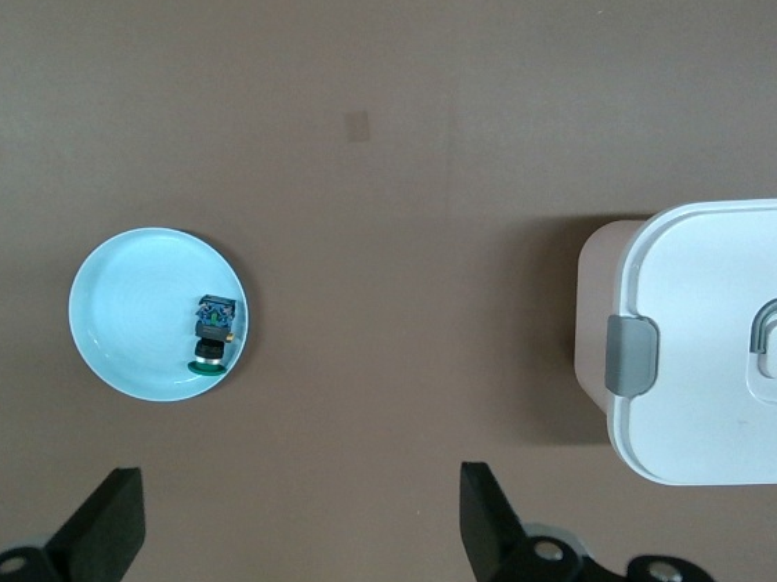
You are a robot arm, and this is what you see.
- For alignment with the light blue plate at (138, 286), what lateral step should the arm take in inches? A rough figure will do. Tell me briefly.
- Estimate: 8 in left.
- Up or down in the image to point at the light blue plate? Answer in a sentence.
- Camera frame says up.
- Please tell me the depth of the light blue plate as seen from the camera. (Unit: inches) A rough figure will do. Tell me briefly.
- 22 in.
